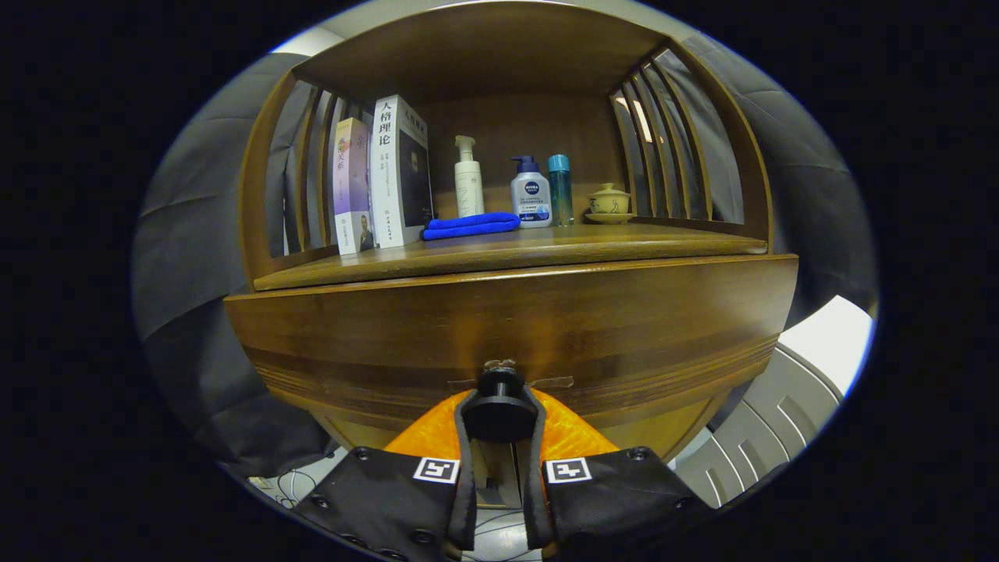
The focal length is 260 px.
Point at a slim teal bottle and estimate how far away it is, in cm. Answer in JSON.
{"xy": [559, 188], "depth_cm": 37.5}
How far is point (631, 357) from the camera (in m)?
0.137
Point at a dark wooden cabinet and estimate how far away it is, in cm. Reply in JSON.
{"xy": [389, 313], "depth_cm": 13.1}
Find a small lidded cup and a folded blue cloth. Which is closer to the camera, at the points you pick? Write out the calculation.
Small lidded cup: at (609, 202), depth ≈ 37.8 cm
Folded blue cloth: at (470, 226), depth ≈ 33.3 cm
Comparison: 33.3 < 37.8
Closer: folded blue cloth
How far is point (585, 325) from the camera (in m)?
0.131
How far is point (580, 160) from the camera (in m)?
0.445
